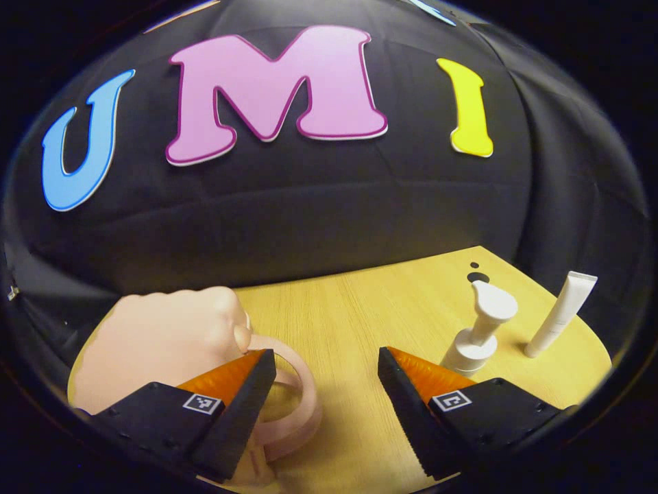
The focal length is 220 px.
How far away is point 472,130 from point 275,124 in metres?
0.42

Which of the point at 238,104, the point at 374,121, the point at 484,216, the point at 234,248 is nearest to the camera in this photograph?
the point at 238,104

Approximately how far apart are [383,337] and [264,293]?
0.860 ft

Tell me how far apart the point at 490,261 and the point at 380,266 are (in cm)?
31.6

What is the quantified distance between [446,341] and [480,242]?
0.41 metres

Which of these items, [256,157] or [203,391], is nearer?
[203,391]

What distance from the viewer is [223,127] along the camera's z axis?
0.27 m

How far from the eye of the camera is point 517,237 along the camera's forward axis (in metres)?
0.59

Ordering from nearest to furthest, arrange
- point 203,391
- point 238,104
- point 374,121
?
1. point 203,391
2. point 238,104
3. point 374,121

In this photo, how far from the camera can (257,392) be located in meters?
0.09

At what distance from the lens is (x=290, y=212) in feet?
1.26

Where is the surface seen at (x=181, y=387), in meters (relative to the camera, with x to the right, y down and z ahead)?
(-0.073, 0.078, 0.068)

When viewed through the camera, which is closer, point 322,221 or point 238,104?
point 238,104

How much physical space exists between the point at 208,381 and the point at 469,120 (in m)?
0.60

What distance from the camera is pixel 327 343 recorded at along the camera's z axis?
0.33 meters

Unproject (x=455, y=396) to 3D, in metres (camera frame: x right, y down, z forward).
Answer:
(0.052, 0.069, 0.059)

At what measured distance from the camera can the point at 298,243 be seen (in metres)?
0.43

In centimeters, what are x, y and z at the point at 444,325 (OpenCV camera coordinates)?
(20.2, 15.5, 32.9)

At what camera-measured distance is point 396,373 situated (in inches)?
3.97

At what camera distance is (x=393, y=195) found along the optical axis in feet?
1.33

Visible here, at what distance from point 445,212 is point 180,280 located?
2.082ft

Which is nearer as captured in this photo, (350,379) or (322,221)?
(350,379)

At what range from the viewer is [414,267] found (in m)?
0.50
